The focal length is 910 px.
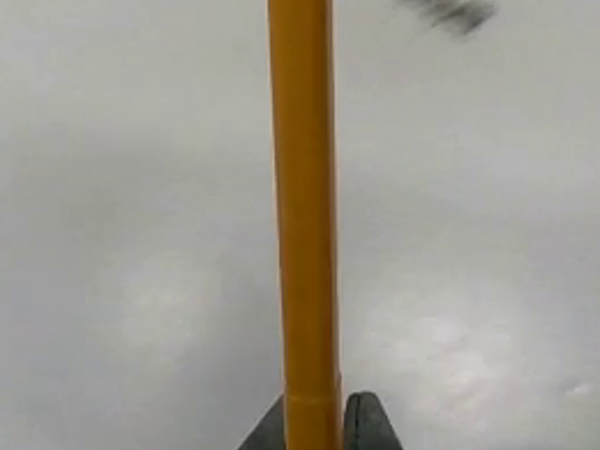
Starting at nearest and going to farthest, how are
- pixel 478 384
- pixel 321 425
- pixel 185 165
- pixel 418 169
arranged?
pixel 321 425
pixel 478 384
pixel 418 169
pixel 185 165

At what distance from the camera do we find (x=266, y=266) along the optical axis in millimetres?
283

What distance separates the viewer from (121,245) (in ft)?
0.993

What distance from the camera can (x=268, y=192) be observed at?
0.948ft

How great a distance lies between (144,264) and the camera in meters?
0.298

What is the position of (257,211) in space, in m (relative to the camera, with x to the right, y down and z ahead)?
(-0.013, -0.004, 0.288)

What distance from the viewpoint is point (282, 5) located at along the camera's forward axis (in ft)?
0.281

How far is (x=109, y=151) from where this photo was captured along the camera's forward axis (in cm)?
31.3

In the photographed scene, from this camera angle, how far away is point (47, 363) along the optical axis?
11.86 inches

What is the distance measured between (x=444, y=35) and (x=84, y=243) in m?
0.135

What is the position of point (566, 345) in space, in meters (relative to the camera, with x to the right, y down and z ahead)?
(0.074, 0.033, 0.246)

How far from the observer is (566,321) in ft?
0.811

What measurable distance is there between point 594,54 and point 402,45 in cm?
5.8

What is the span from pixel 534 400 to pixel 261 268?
9.2 cm

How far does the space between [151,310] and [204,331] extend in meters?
0.020

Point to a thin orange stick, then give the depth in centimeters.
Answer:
(298,95), 8.8 centimeters

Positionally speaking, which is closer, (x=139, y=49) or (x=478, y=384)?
(x=478, y=384)

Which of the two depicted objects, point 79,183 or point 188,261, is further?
point 79,183
